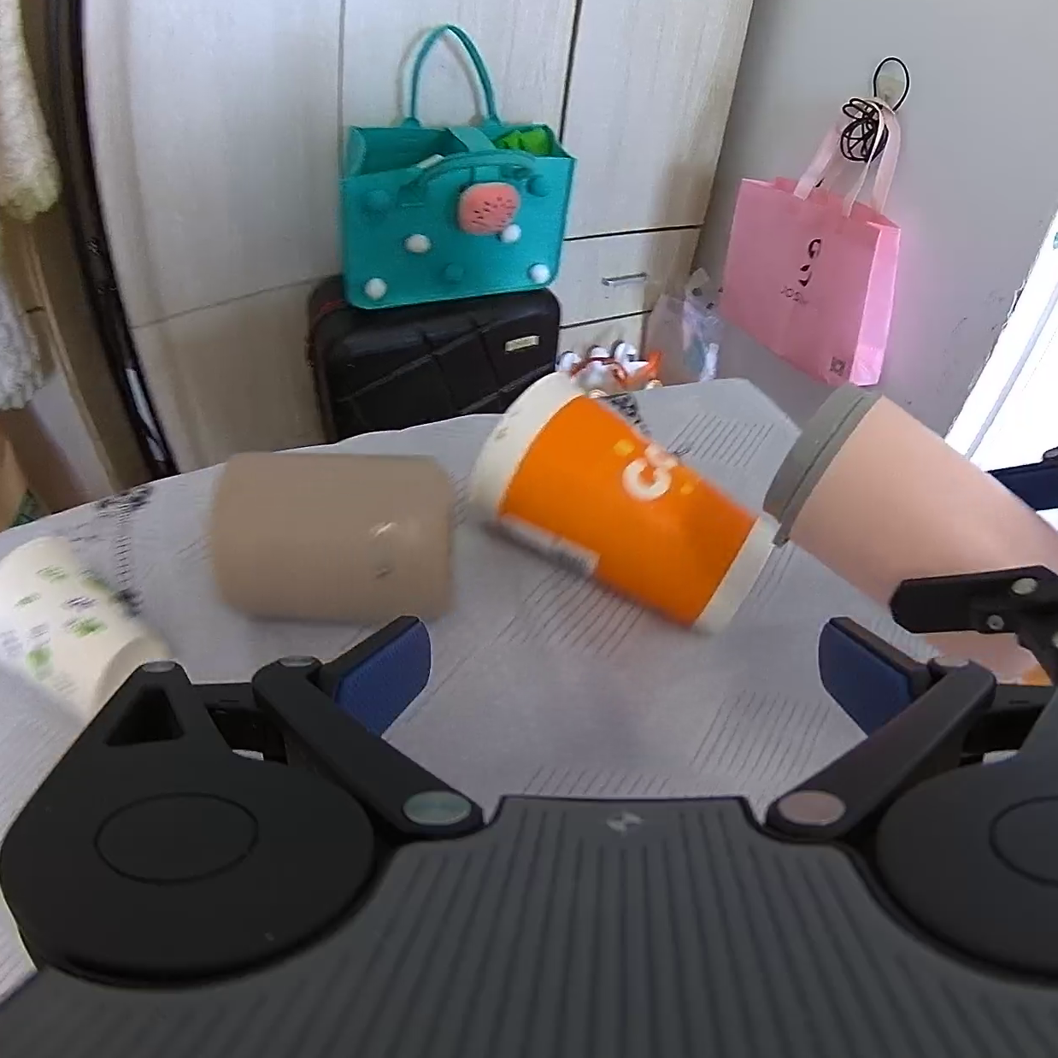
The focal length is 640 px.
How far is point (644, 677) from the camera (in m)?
0.289
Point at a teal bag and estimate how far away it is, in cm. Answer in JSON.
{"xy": [443, 211], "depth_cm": 70.0}
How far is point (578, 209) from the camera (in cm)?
103.6
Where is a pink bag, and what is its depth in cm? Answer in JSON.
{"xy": [808, 284], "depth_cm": 91.6}
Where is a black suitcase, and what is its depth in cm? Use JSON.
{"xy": [409, 365], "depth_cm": 80.1}
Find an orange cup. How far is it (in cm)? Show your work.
Pixel: (567, 477)
Opposite edges: (495, 426), (744, 597)
Size in the image = √((744 − 495)² + (597 − 426)²) = 302 px
Real size ≈ 13.7 cm
Distance from the camera = focal length × real size / size in the image = 640 × 13.7 / 302 = 29.0 cm
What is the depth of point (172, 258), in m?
0.692
